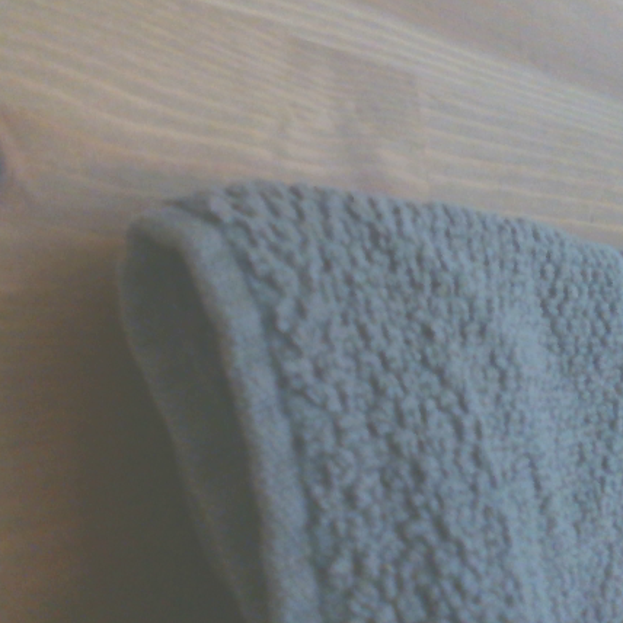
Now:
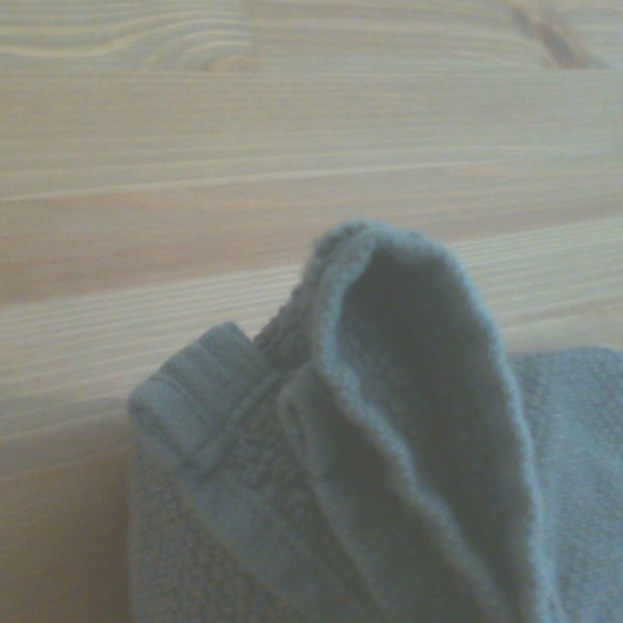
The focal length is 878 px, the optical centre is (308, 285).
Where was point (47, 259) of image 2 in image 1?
[606, 52]
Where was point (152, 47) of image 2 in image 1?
out of view
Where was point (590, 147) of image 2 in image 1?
out of view
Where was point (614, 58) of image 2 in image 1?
out of view
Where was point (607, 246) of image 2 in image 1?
out of view
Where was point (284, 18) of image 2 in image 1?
out of view
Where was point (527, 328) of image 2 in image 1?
out of view
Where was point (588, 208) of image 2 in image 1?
out of view
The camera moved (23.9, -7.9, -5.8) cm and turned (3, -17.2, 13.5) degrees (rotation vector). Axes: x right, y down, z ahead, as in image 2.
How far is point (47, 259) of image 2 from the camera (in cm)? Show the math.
Same point in image 1: (606, 52)
Lens distortion: small
Corrected for the turn = (606, 52) rotated by (-3, 17.2, -13.5) degrees = (862, -37)
Shift in x = 862 − 47 = 815 px
Pixels from centre = 862 − 308 = 554 px
Depth = (focal length × move right − pixels from centre × move ahead) / shift = (878 × 23.9 − 554 × (-5.8)) / 815 = (20984.2 − (-3213.2)) / 815 = 24197.4 / 815 = 29.7 cm
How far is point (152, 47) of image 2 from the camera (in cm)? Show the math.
Same point in image 1: out of view, so can't triangulate
Depth by eye ≈ 34.7 cm
